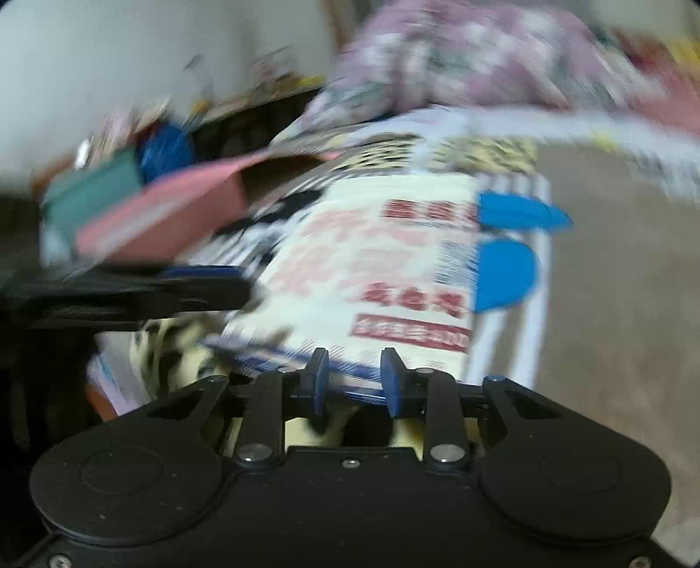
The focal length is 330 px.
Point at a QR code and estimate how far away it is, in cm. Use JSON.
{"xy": [458, 261], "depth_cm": 22.0}
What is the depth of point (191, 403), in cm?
7.6
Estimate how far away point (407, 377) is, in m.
0.101
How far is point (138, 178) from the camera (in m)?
1.182
